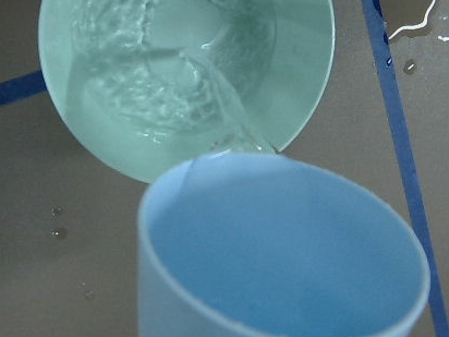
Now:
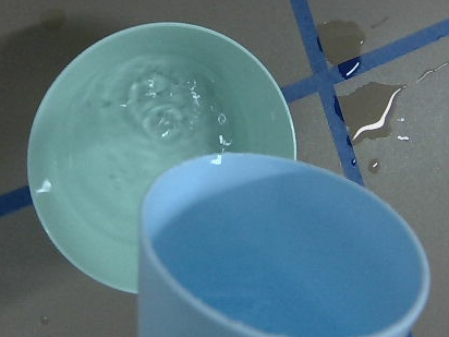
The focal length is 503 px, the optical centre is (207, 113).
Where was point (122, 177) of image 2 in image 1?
[140, 66]
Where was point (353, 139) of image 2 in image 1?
[391, 37]
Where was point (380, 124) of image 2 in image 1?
[422, 23]
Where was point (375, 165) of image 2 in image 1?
[411, 66]
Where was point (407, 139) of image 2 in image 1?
[448, 39]
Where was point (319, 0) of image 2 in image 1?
out of view
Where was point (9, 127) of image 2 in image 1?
[17, 5]
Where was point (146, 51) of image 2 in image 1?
out of view
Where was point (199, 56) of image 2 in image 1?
out of view
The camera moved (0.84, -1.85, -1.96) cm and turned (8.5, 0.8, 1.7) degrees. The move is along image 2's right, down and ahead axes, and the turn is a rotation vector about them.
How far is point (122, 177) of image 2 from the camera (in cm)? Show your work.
Same point in image 1: (140, 66)
Lens distortion: small
Corrected for the turn = (140, 66) rotated by (-8.5, -0.8, -1.7) degrees = (133, 143)
Shift in y = 143 - 177 = -34 px
Pixels from centre = 143 - 113 = 30 px
Depth = (focal length * move down - pixels from centre * move ahead) / shift = (503 * (-1.85) - 30 * (-1.96)) / (-34) = (-930.55 - (-58.8)) / (-34) = -871.75 / (-34) = 25.6 cm
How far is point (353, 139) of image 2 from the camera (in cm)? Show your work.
Same point in image 1: (391, 37)
Lens distortion: small
Corrected for the turn = (391, 37) rotated by (-8.5, -0.8, -1.7) degrees = (380, 107)
Shift in y = 107 - 139 = -32 px
Pixels from centre = 107 - 113 = -6 px
Depth = (focal length * move down - pixels from centre * move ahead) / shift = (503 * (-1.85) - (-6) * (-1.96)) / (-32) = (-930.55 - 11.76) / (-32) = -942.31 / (-32) = 29.4 cm
